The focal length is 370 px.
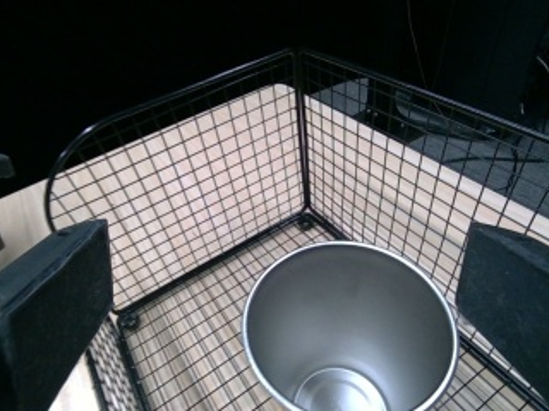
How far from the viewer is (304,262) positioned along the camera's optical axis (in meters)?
0.190

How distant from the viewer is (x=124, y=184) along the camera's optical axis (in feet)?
1.443

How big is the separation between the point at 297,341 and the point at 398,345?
0.187ft

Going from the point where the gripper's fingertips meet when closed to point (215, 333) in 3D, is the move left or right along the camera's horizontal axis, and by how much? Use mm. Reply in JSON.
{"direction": "left", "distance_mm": 46}

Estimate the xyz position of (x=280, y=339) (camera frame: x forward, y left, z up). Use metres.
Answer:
(0.207, -0.003, -0.075)

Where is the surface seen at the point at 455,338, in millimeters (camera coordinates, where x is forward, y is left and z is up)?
(147, -69, -51)

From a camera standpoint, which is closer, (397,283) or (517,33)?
(397,283)

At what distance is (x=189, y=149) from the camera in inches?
18.86

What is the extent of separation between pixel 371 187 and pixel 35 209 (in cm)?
38.4

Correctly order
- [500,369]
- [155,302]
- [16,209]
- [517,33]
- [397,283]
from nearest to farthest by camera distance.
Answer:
[397,283], [500,369], [155,302], [16,209], [517,33]

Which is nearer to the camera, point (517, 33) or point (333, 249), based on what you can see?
point (333, 249)

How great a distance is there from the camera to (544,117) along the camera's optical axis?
4.843ft

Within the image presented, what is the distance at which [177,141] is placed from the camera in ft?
1.641

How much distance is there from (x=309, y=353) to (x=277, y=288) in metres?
0.079

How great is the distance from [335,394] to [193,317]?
0.122m

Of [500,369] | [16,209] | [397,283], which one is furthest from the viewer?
[16,209]

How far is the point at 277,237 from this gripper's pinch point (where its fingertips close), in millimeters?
238

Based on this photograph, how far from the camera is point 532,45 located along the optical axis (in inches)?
49.77

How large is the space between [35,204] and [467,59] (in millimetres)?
1501

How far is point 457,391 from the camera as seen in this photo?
24.1cm

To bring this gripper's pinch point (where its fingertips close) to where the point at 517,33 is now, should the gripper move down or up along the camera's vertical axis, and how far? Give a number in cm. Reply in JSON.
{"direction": "up", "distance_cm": 57.2}

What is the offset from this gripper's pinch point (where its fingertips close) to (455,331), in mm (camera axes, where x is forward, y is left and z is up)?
(36, -69, -40)

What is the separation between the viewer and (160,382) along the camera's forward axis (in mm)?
260

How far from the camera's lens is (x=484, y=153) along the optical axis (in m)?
1.397

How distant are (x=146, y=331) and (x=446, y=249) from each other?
0.259 m

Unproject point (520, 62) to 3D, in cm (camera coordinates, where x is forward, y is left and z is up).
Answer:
(130.8, -82.1, 48.0)

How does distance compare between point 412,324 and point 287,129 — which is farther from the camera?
point 287,129
